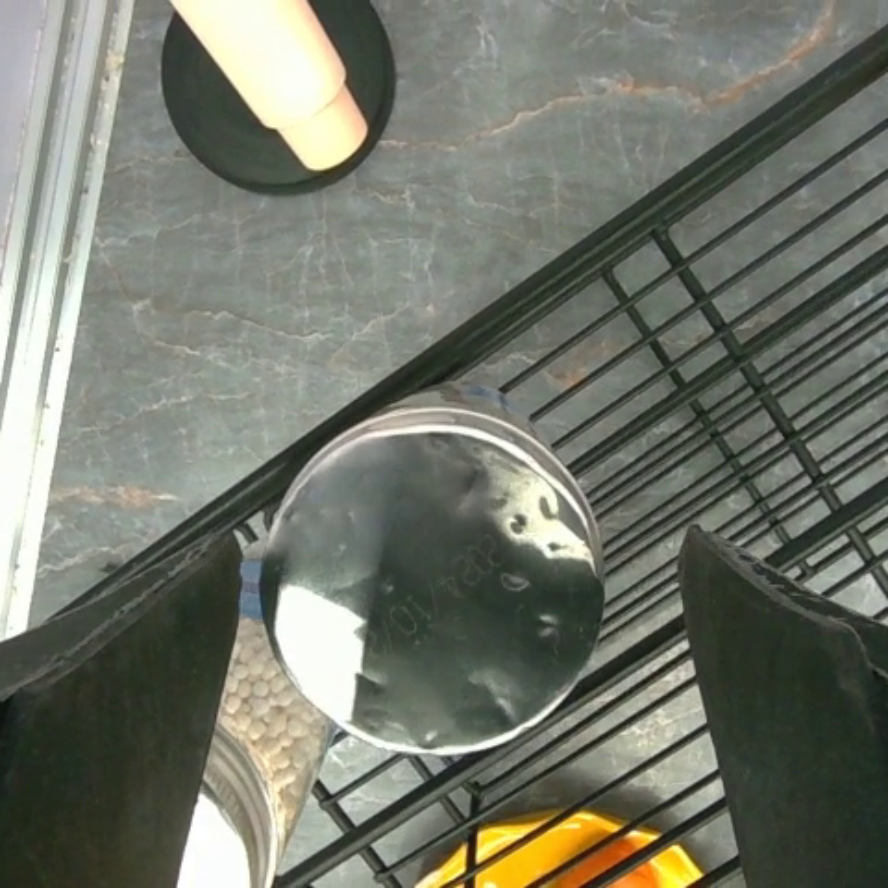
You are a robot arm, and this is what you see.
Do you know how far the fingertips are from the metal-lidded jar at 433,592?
2.2 centimetres
